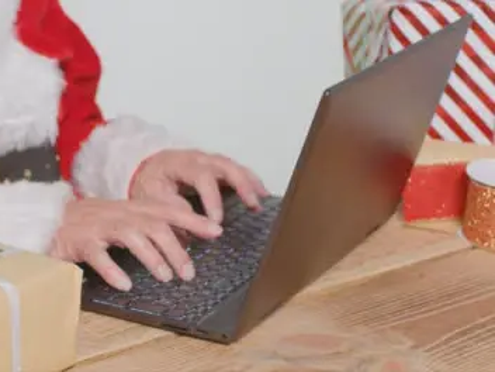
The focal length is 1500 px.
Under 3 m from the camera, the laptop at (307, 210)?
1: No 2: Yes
2
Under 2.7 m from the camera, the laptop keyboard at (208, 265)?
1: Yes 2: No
1
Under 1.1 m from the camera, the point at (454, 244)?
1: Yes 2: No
2
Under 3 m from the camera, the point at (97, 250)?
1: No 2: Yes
2
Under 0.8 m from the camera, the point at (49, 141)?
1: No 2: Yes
1
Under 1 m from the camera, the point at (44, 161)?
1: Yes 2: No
2
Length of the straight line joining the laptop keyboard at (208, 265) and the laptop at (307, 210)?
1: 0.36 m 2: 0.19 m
2
